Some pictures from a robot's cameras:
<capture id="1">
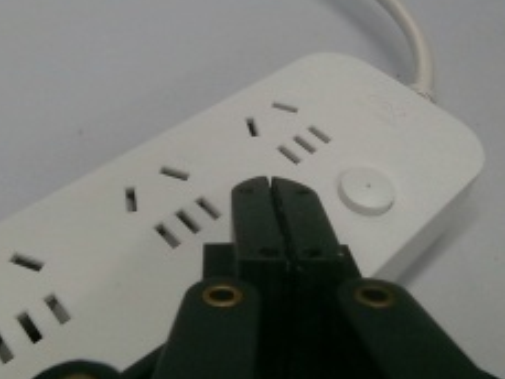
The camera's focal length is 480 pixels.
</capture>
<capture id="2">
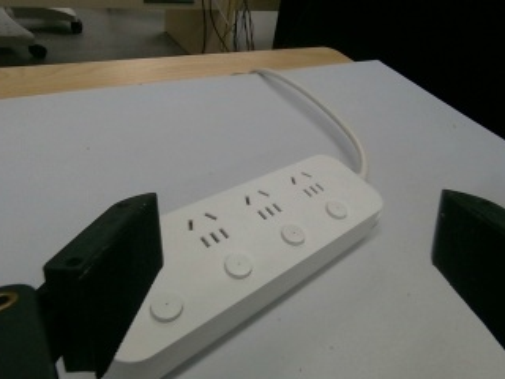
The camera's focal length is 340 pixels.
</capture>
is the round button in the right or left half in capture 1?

right

